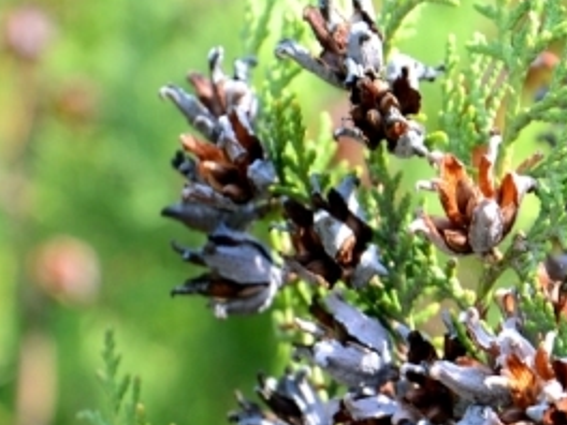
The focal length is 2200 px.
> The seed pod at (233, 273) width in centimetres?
1.5 centimeters.
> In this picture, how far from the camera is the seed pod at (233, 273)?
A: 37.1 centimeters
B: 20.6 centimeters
A
